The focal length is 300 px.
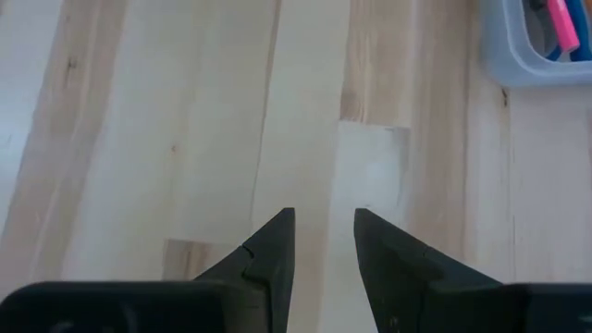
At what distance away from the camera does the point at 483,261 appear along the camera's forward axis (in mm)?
169

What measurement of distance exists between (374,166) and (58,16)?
0.21 m

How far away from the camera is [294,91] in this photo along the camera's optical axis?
18.0cm

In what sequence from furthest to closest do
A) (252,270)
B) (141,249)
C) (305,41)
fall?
(305,41) > (141,249) > (252,270)

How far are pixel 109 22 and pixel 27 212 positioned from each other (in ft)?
0.39

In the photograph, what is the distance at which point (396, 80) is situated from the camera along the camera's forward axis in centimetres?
18.3

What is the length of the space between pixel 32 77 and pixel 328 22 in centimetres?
17.9

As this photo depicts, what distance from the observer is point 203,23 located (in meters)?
0.18

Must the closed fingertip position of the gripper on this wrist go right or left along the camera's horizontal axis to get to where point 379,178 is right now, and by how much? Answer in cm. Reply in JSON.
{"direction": "right", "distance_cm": 3.7}

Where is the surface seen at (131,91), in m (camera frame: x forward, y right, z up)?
(0.176, -0.097, 0.045)

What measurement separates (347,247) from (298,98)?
3.56 inches

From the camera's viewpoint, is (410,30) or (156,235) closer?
(156,235)

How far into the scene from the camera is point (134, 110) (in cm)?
17.4

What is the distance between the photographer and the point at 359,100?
18.0cm

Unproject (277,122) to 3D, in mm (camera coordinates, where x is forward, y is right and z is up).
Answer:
(176, -11, 27)

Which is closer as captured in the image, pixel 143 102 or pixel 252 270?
pixel 252 270

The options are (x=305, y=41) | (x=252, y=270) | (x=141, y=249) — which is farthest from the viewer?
(x=305, y=41)

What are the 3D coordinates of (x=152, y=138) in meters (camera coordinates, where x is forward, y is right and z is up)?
(0.172, -0.083, 0.017)

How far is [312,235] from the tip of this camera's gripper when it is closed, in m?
0.06

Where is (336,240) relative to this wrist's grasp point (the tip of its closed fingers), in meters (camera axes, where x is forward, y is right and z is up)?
(0.058, 0.011, -0.021)

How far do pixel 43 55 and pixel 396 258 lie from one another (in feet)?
0.73

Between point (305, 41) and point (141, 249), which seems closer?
point (141, 249)

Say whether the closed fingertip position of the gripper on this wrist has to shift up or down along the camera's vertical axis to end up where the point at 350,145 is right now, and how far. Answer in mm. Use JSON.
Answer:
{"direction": "up", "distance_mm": 32}

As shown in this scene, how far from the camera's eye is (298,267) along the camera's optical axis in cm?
16.5

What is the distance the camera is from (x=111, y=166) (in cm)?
16.9

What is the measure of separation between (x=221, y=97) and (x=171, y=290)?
0.512 feet

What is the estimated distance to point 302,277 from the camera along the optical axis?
0.16 metres
